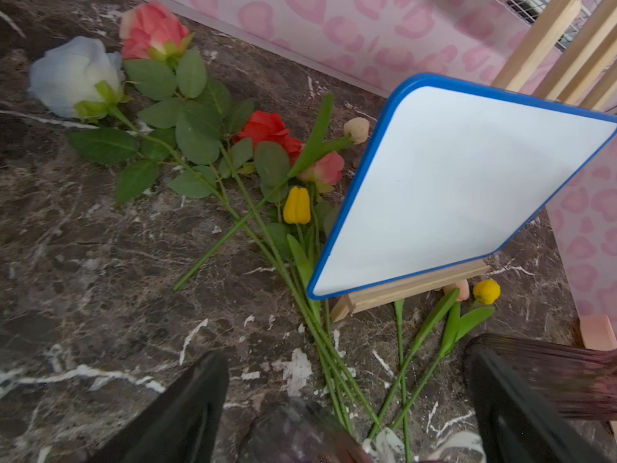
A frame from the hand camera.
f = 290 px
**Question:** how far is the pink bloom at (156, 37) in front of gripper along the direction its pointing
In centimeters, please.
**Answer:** 32.1cm

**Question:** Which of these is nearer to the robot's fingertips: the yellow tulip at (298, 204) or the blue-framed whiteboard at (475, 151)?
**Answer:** The blue-framed whiteboard

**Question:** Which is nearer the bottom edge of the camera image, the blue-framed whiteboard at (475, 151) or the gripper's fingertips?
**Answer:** The gripper's fingertips

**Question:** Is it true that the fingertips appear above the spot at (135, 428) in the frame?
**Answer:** Yes

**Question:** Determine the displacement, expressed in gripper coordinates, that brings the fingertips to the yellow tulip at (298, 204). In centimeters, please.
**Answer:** 6.1cm left / 7.7cm down / 25.5cm forward

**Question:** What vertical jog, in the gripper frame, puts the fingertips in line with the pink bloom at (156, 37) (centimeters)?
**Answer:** 9.4cm up

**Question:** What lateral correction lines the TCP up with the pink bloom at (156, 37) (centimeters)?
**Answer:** 22.3cm left

